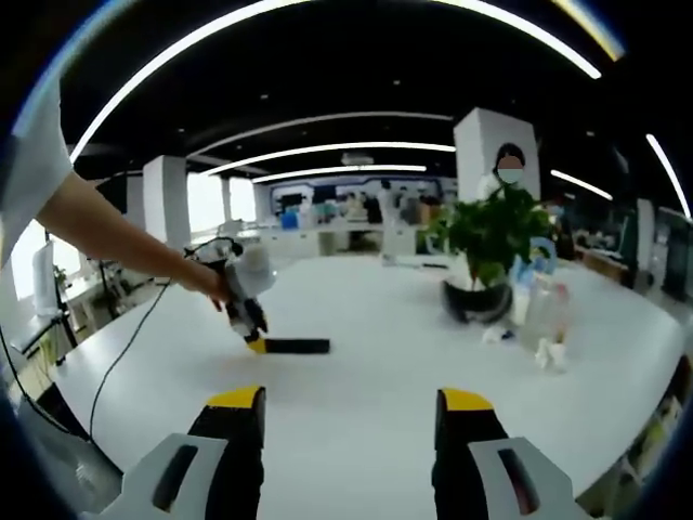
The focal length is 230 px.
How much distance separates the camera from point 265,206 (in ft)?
18.183

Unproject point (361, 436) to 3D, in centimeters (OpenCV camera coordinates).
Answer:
(1.6, 18.8, 23.1)

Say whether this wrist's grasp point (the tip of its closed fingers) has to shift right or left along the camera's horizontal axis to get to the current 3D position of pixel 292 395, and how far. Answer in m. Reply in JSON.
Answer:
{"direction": "left", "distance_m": 0.093}

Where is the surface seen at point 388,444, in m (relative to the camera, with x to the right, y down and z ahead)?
(0.047, 0.192, 0.215)

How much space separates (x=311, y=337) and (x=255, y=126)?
4280mm

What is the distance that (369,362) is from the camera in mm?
374

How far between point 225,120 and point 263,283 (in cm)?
400.5

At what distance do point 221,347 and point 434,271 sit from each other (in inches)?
30.40

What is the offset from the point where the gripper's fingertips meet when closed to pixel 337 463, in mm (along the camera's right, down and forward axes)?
(-23, 146, 66)

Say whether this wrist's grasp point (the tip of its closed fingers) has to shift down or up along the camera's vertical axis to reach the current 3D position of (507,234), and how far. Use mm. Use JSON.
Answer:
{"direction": "up", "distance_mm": 156}

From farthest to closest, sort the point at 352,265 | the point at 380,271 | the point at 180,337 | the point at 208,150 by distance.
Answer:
the point at 208,150, the point at 352,265, the point at 380,271, the point at 180,337

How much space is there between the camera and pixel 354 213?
441.6 centimetres

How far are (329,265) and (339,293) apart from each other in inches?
13.13

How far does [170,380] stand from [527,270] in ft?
2.438

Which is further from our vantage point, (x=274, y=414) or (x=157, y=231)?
(x=157, y=231)

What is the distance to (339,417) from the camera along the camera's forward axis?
262 mm

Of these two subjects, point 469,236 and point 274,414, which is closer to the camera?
point 274,414

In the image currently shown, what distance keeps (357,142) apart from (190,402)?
5413mm

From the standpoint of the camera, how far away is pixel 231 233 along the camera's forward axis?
9.974 feet

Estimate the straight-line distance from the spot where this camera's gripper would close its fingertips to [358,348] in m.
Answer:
0.299

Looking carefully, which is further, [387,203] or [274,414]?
[387,203]

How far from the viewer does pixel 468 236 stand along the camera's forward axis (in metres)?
0.493

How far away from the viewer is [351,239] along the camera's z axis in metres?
5.387

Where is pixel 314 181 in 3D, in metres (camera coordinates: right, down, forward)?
(-0.822, -2.431, 5.209)

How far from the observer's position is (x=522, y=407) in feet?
0.709

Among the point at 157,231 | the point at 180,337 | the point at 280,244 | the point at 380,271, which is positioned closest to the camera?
the point at 180,337

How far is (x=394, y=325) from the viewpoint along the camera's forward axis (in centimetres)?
49.0
